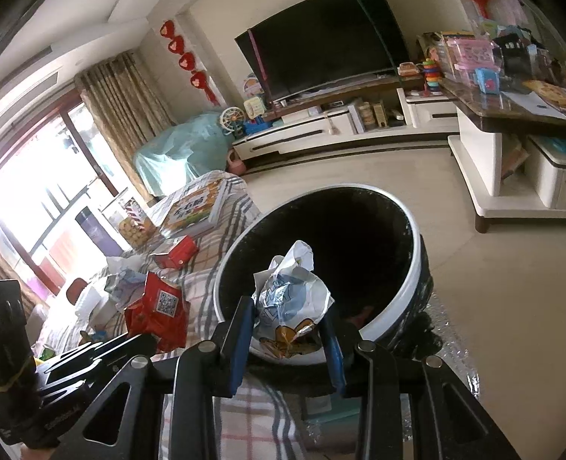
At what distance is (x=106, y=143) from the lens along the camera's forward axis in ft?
6.45

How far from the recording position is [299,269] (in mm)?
108

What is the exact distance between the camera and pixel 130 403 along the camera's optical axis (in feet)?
0.14

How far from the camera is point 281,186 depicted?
1652 millimetres

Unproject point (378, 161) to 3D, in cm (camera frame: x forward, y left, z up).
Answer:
(133.0, -60.1, 44.0)

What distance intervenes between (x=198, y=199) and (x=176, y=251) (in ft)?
0.63

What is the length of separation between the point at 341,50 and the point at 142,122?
233.0 cm

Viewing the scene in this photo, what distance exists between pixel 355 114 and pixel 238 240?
1471mm

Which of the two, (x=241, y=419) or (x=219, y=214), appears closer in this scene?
(x=241, y=419)

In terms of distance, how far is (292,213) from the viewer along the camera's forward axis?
0.29 metres

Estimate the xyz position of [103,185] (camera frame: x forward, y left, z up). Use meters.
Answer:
(2.064, 2.085, 0.556)

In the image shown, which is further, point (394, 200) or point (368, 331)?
point (394, 200)

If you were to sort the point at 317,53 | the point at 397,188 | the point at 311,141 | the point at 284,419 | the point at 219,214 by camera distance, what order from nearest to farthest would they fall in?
the point at 284,419
the point at 219,214
the point at 397,188
the point at 317,53
the point at 311,141

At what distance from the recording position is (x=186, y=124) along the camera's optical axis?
2.10m

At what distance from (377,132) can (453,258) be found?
106.7 centimetres

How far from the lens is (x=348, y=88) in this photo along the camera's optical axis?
1.32m

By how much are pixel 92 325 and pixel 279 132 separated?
69.34 inches

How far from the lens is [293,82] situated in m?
1.53

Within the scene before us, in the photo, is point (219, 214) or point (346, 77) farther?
point (346, 77)

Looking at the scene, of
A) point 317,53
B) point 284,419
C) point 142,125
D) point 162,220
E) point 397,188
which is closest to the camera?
point 284,419

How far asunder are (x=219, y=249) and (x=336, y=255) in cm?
16.0

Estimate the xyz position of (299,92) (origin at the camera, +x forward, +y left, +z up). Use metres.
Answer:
(1.574, -0.127, 1.078)

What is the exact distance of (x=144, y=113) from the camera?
2.21 metres
